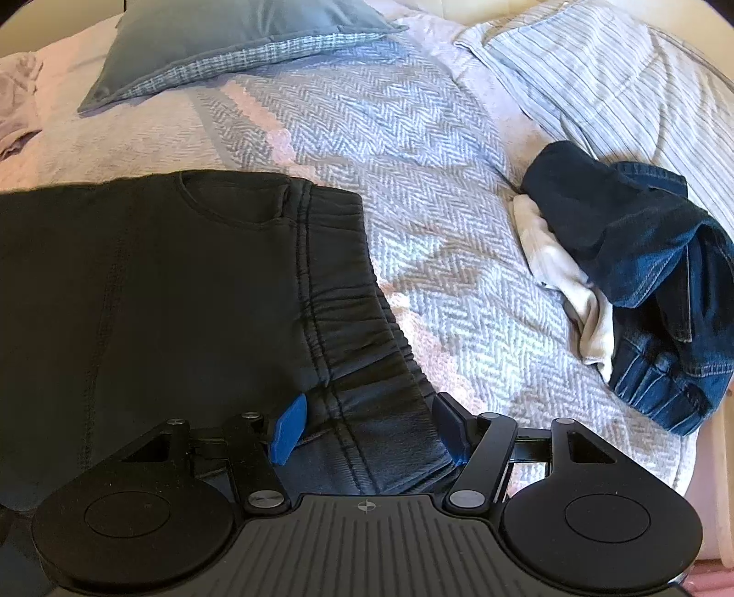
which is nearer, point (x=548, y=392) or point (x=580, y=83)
Point (x=548, y=392).
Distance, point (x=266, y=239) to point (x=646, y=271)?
27.5 centimeters.
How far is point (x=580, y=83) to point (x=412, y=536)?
57.2 centimeters.
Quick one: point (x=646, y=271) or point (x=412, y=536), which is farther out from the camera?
Point (x=646, y=271).
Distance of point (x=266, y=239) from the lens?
21.2 centimeters.
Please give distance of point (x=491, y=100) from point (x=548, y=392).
39.4 centimeters.
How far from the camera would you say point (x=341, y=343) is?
19.6 centimeters.
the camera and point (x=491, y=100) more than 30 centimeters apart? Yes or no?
Yes.
